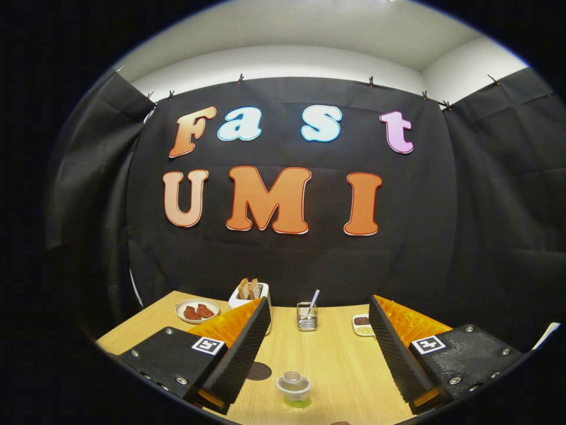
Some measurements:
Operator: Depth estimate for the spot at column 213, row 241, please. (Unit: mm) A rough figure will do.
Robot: Around 806 mm.
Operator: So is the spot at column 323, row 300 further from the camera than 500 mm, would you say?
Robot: yes
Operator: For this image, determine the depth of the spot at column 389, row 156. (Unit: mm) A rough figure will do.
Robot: Around 725 mm.
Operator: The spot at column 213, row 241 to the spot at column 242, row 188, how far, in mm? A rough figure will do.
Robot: roughly 291 mm
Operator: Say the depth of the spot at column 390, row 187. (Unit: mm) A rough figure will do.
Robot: Close to 718 mm.
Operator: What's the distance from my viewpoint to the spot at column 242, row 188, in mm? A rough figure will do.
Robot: Roughly 790 mm.
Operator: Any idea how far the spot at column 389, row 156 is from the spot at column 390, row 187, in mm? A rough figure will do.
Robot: It comes to 164 mm.
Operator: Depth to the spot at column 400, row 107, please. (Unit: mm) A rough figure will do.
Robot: That's 725 mm.
